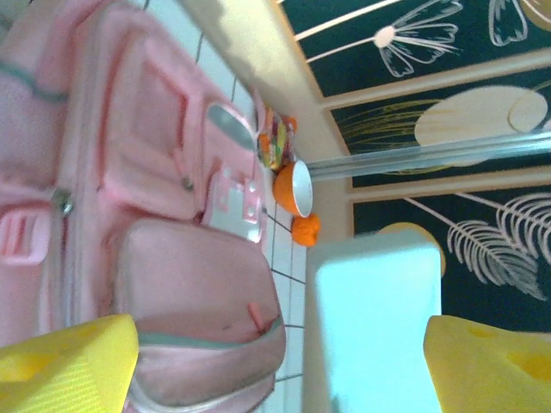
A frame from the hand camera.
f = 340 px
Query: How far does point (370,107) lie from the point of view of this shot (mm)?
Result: Estimated at 716 millimetres.
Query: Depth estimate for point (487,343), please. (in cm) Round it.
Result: 7 centimetres from the camera.
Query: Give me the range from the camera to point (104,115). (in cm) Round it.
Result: About 25 centimetres from the camera.
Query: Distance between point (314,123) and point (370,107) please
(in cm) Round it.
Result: roughly 13 centimetres
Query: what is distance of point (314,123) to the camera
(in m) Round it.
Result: Its depth is about 0.78 metres.
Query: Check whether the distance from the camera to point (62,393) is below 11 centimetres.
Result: Yes.
